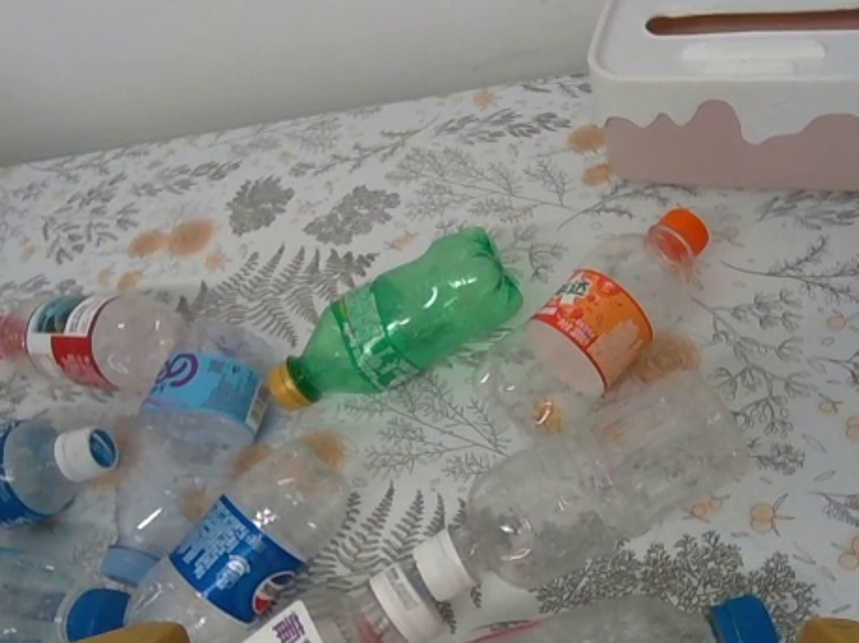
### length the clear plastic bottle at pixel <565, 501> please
161 millimeters

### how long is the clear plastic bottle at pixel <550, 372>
154 millimeters

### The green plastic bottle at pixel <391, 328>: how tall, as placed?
62 millimeters

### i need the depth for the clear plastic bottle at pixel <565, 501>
361 millimeters

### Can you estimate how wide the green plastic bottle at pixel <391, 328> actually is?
60 millimeters

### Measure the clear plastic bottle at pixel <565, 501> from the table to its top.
54 millimeters

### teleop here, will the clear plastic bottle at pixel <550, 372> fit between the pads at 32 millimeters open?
no

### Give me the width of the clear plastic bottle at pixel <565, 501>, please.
63 millimeters

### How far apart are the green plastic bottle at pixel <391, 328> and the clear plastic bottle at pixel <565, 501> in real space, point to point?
140 millimeters

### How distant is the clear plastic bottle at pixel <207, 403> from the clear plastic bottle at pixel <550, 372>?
199 millimeters

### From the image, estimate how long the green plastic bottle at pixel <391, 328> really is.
159 millimeters

